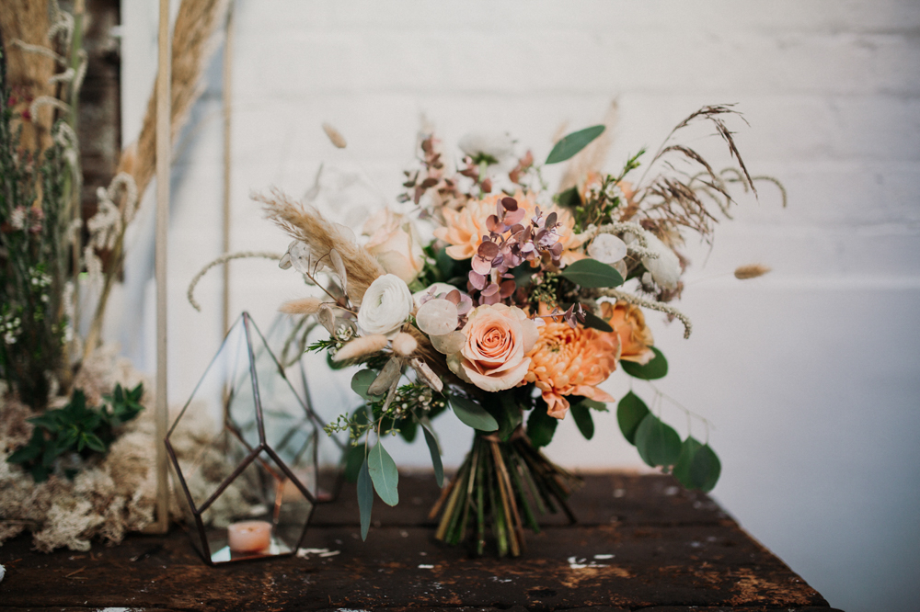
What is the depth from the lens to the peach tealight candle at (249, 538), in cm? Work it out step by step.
Edge pixels: (227, 536), (270, 536)
True size across the view ≈ 5.9 cm
Apparent size = 270 − 227 = 43 px
Focal length ≈ 490 px
Depth = focal length × true size ÷ apparent size = 490 × 5.9 ÷ 43 = 67.2 cm
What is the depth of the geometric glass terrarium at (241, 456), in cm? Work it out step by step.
Edge pixels: (238, 318), (294, 553)
True size across the view ≈ 35.6 cm
Apparent size = √((294 − 238)² + (553 − 318)²) = 242 px
Depth = focal length × true size ÷ apparent size = 490 × 35.6 ÷ 242 = 72.1 cm
